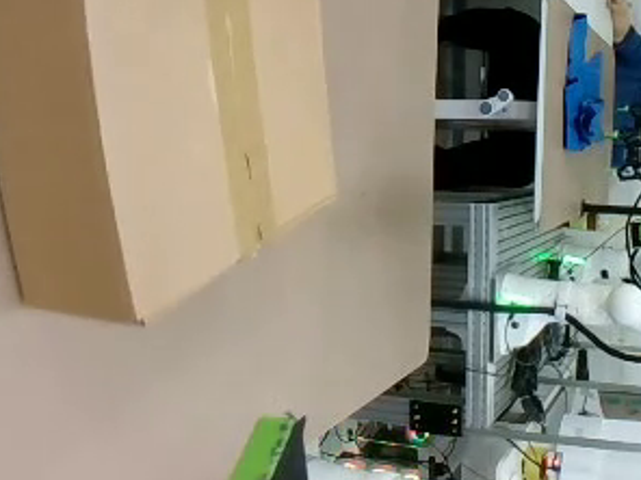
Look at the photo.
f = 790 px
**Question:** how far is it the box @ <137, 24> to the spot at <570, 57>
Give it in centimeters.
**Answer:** I get 169.9 cm.

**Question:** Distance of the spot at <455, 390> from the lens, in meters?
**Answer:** 2.124 m.

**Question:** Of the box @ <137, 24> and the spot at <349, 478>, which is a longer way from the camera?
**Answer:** The spot at <349, 478> is the more distant one.

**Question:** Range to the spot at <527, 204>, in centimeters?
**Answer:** Roughly 211.9 cm from the viewpoint.

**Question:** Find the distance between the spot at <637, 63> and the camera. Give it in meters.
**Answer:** It's about 2.718 m away.

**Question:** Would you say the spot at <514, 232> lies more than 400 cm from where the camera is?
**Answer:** nope

